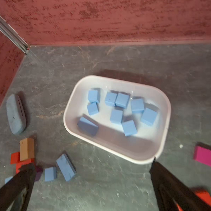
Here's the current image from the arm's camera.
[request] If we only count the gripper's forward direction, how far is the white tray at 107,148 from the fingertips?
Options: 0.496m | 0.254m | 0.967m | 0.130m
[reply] 0.130m
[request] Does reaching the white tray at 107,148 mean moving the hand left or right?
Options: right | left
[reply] right
